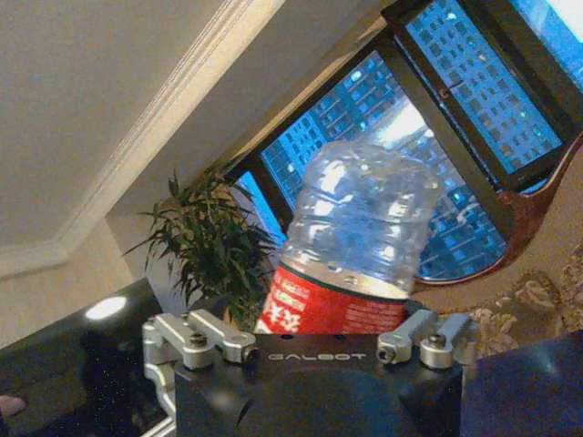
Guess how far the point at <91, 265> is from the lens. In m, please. I'd estimate 2.85m.
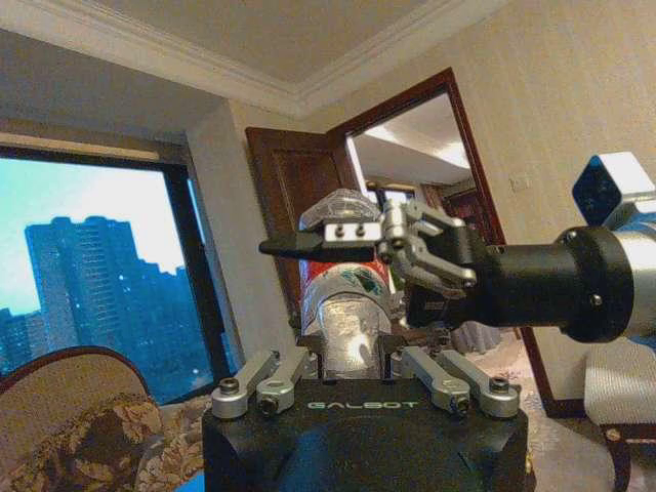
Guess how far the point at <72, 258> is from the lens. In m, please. I'd estimate 2.17m.
